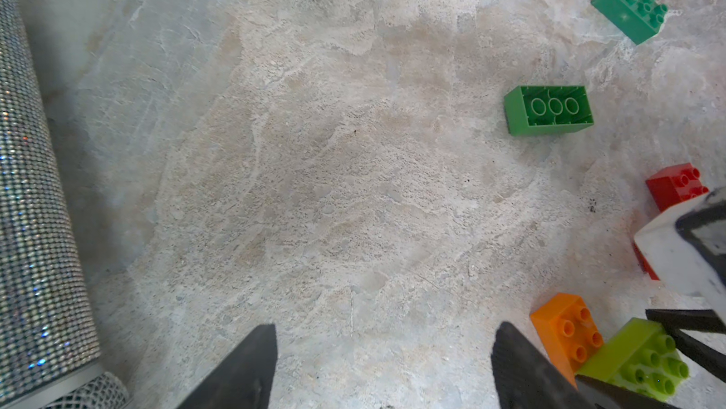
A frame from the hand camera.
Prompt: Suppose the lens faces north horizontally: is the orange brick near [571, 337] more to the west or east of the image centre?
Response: east

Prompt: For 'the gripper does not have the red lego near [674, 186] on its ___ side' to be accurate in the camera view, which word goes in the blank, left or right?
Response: left

